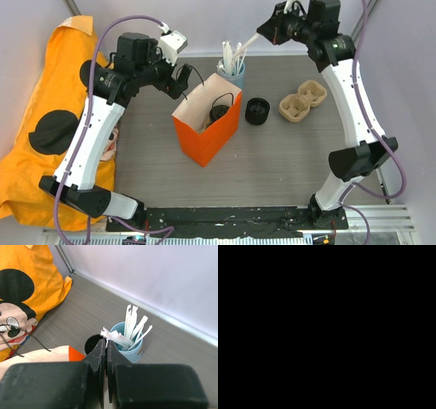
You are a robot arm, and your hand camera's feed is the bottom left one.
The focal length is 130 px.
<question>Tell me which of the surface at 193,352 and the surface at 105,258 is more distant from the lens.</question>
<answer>the surface at 105,258</answer>
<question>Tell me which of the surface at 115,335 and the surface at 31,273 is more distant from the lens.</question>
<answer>the surface at 31,273</answer>
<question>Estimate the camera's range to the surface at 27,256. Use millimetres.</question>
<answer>around 547mm</answer>
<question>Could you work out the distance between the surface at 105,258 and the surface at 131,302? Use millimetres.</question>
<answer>around 233mm</answer>
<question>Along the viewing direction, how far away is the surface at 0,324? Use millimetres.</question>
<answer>around 553mm</answer>
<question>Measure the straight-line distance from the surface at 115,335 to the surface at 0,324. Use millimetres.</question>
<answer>around 499mm</answer>
